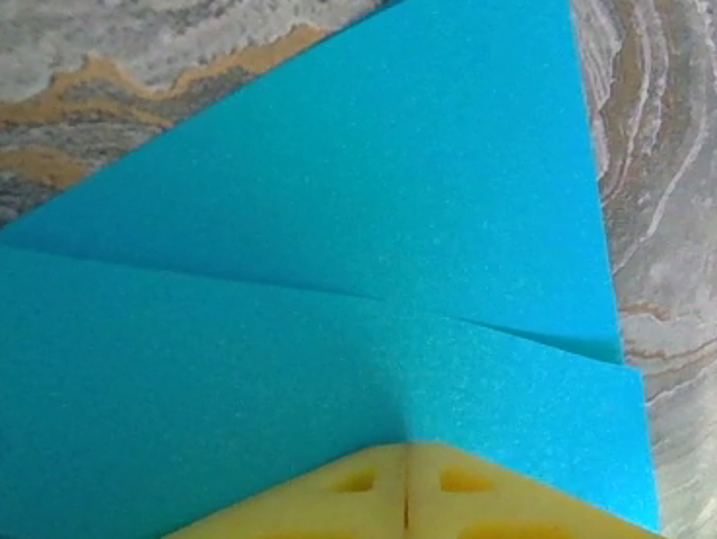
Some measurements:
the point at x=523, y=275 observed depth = 9.1 cm
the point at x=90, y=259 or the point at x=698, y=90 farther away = the point at x=698, y=90
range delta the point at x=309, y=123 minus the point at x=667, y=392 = -6.6 cm
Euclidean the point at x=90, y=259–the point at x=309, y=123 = 2.2 cm
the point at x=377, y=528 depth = 7.2 cm
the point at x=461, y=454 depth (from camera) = 8.9 cm
